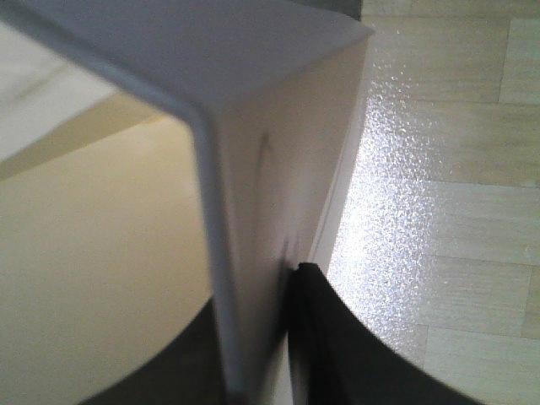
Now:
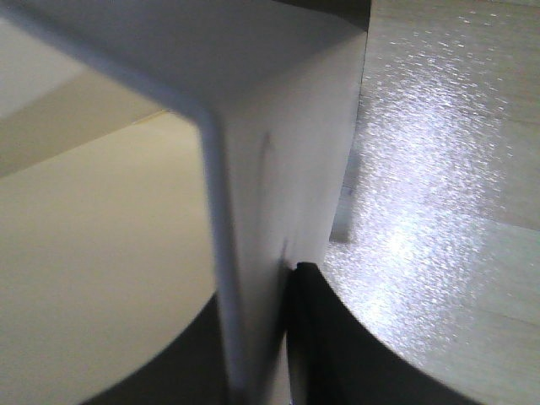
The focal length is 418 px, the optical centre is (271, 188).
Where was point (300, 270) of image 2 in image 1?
on the gripper
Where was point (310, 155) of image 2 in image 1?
moved
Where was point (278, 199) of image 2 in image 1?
moved
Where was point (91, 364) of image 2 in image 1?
[122, 242]
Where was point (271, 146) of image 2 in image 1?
moved
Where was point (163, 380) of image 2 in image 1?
on the gripper
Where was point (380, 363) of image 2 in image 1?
on the gripper
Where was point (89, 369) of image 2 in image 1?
[120, 245]
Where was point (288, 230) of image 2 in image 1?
moved
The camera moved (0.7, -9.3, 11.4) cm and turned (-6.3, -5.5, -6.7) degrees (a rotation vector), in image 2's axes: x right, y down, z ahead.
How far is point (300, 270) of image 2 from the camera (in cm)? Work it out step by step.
Same point in image 1: it moves with the camera, so can't triangulate
Depth by eye ≈ 11.0 cm
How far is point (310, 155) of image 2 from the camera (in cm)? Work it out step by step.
Same point in image 1: it moved, so can't triangulate
Depth by eye ≈ 10.8 cm
